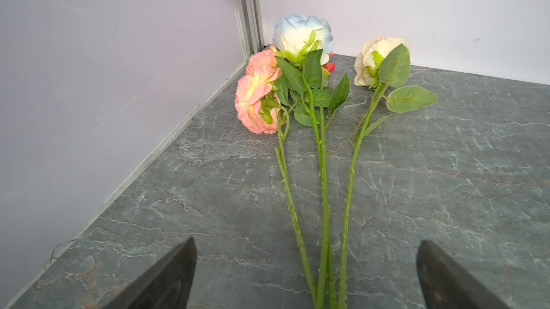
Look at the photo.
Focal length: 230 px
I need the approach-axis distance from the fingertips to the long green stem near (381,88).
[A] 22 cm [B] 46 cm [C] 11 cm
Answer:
[A] 22 cm
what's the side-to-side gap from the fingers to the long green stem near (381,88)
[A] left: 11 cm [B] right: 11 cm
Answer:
[B] right: 11 cm
